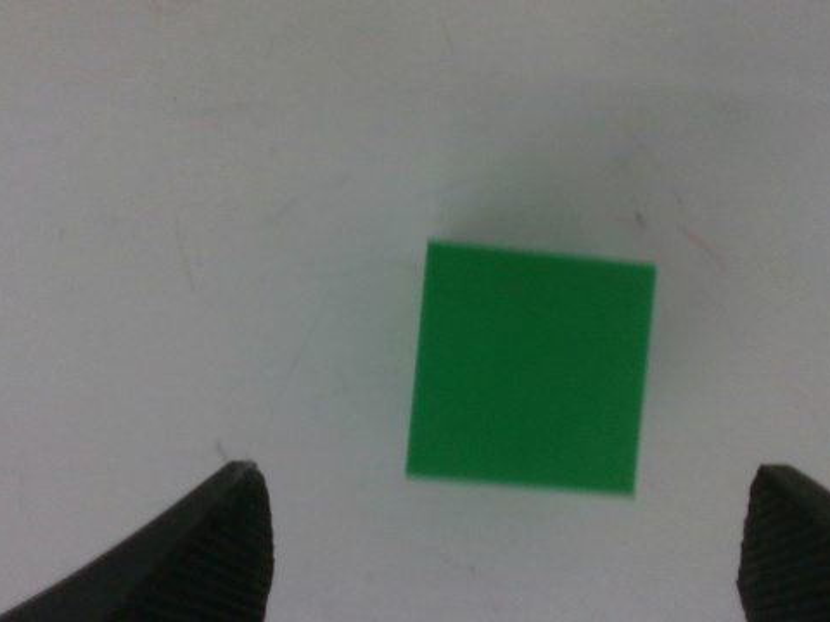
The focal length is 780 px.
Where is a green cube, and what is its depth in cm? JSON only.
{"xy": [531, 367], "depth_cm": 16.7}
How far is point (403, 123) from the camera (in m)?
0.21
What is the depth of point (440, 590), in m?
0.22
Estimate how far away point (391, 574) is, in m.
0.22
